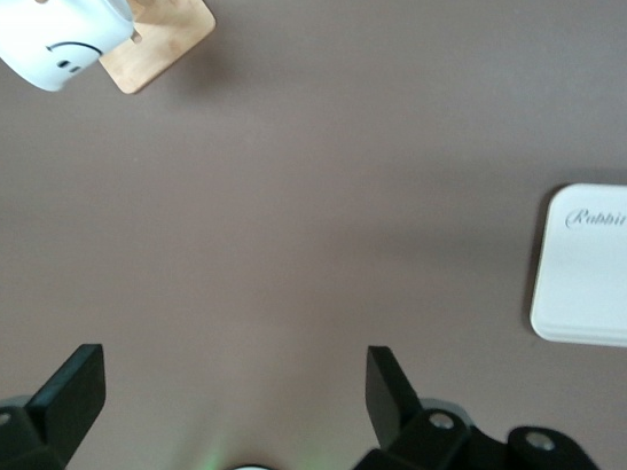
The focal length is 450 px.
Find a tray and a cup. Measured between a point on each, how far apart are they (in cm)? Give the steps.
Tray: pixel (587, 280), depth ≈ 59.8 cm
Cup: pixel (41, 17), depth ≈ 30.0 cm
Gap in the image plane ≈ 63.5 cm
Depth gap = 59.8 − 30.0 = 29.8 cm
Total distance = √(gap in the image plane² + depth gap²) = √(63.5² + 29.8²) = 70.1 cm
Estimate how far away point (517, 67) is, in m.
0.559
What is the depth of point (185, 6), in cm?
57.7
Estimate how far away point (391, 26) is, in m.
0.566
